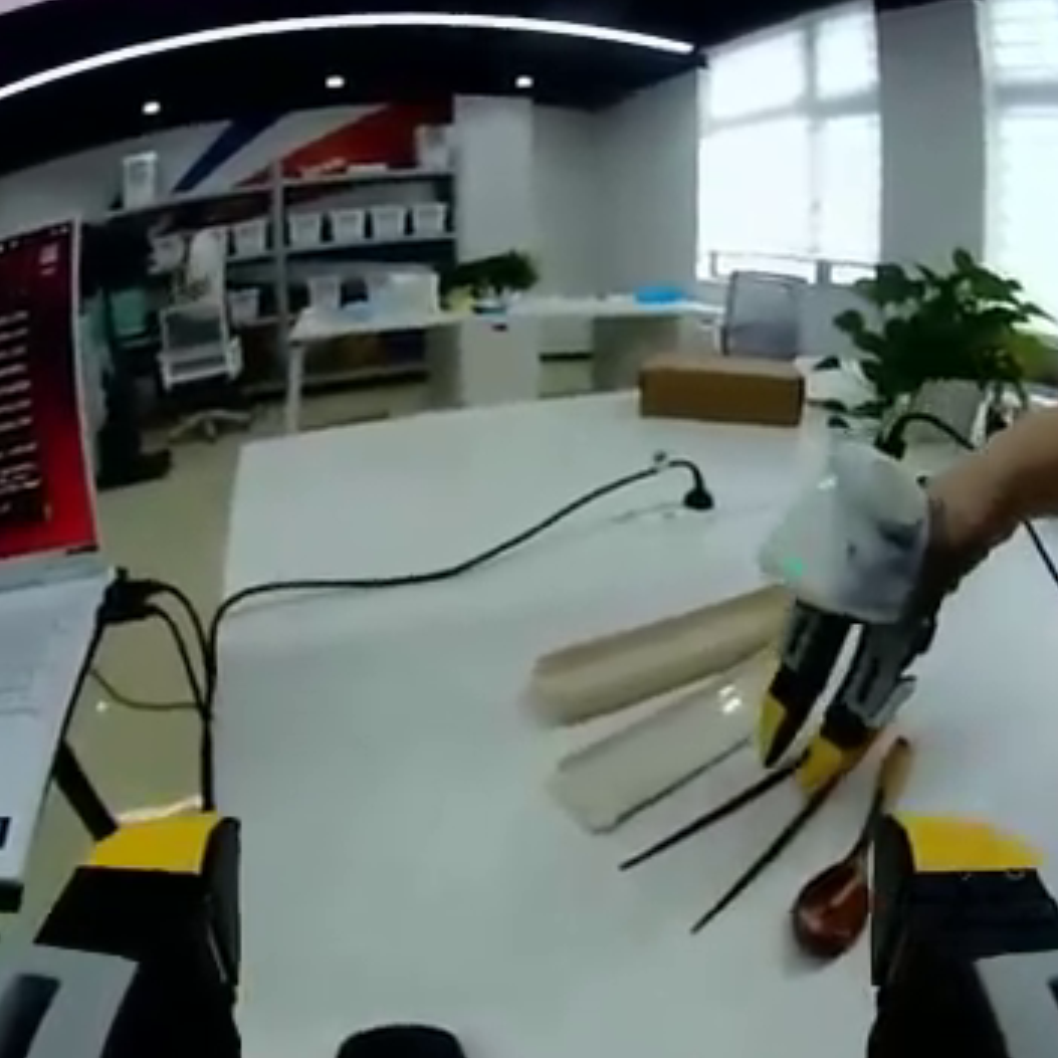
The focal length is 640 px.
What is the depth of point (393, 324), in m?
2.980
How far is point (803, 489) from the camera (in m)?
0.825
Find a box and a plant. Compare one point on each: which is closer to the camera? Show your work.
Box: pixel (700, 390), depth ~ 111.6 cm
Plant: pixel (954, 324), depth ~ 97.0 cm
Depths: 97.0 < 111.6
Answer: plant
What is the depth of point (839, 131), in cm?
287.2
